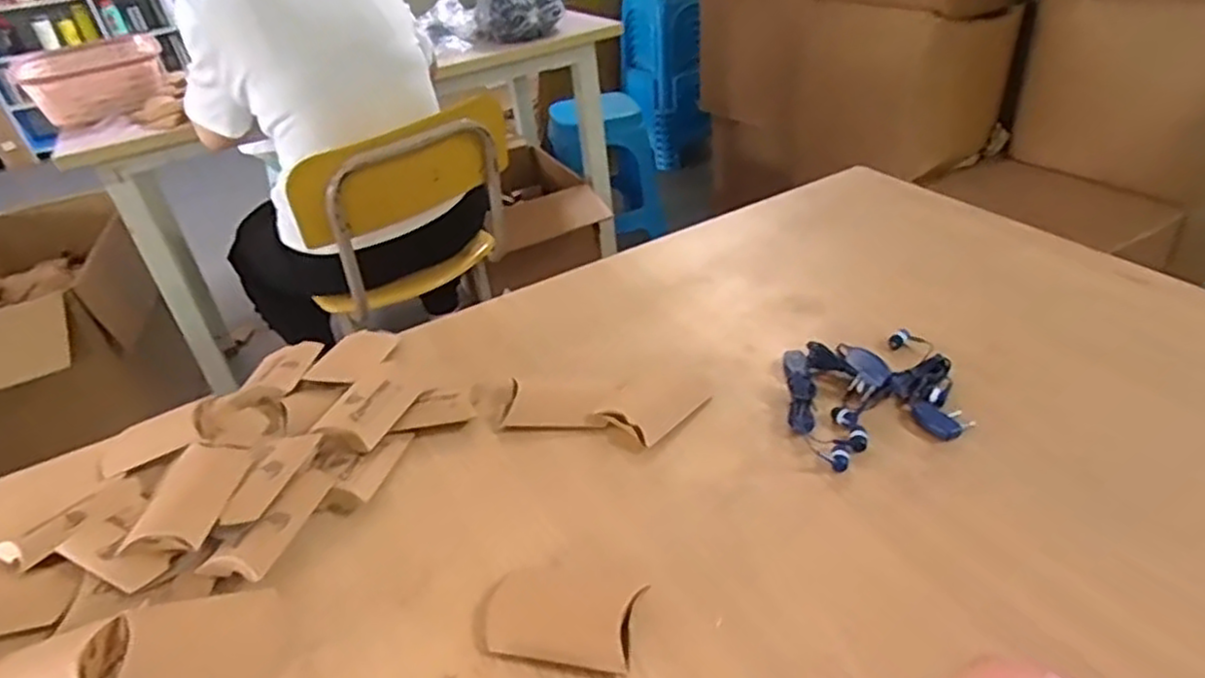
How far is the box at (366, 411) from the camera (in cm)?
56.5
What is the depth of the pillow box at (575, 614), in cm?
41.6
